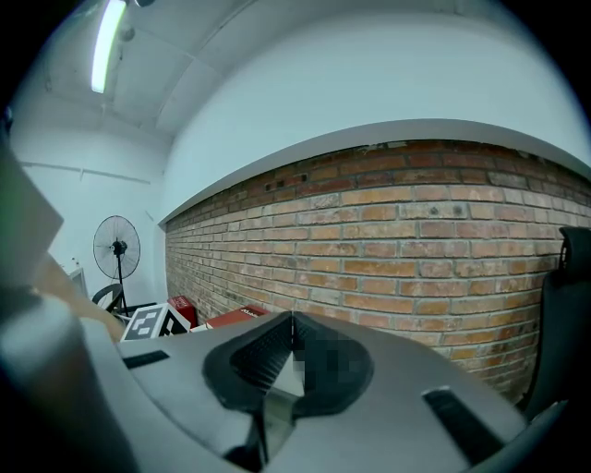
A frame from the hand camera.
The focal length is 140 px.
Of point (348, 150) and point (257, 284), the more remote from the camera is point (257, 284).
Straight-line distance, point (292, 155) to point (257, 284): 57.1 cm.
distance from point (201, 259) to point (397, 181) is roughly 123.6 cm
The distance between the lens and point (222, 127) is 67.4 cm.
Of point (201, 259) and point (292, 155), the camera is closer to point (292, 155).
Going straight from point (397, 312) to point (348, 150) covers 57.5 cm.
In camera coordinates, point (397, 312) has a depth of 34.5 cm.
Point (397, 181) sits 36.6 cm from the camera.
